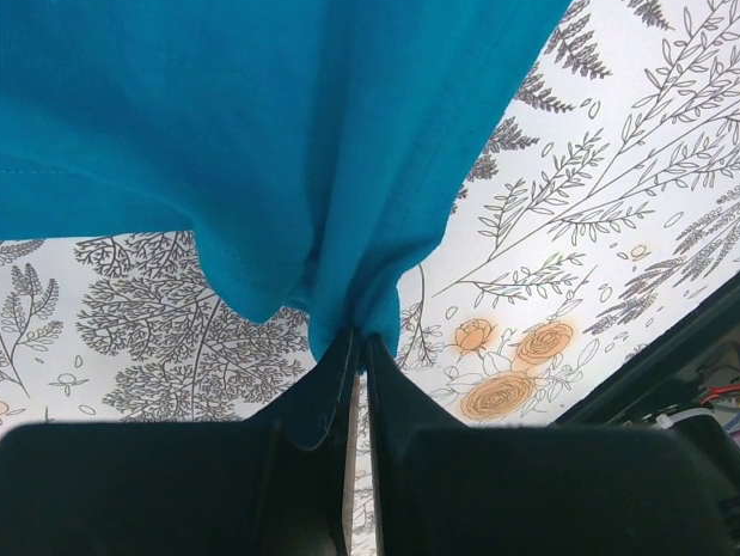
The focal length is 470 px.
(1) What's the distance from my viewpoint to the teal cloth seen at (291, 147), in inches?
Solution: ~5.0 in
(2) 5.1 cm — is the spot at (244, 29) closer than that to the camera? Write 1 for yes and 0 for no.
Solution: 0
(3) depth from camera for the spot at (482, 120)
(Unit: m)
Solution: ~0.133 m
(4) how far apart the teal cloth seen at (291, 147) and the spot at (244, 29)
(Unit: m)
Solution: ~0.031 m
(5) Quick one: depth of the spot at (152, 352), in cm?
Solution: ~16.8 cm
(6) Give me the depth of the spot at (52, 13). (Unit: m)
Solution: ~0.096 m
